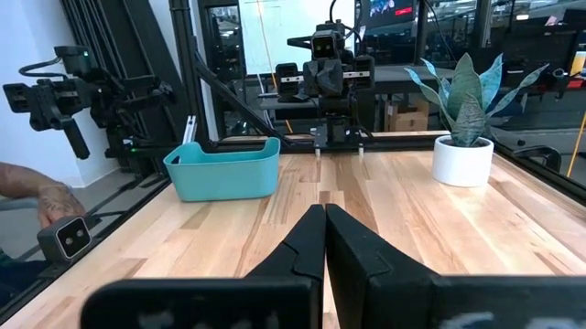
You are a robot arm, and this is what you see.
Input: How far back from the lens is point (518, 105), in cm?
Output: 301 centimeters
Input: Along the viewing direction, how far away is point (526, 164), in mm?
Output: 585 millimeters
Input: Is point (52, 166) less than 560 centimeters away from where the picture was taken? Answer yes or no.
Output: yes
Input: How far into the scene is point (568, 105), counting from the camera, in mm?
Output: 2999 millimeters
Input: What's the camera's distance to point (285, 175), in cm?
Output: 63 centimeters
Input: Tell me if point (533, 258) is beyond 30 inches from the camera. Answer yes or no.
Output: no
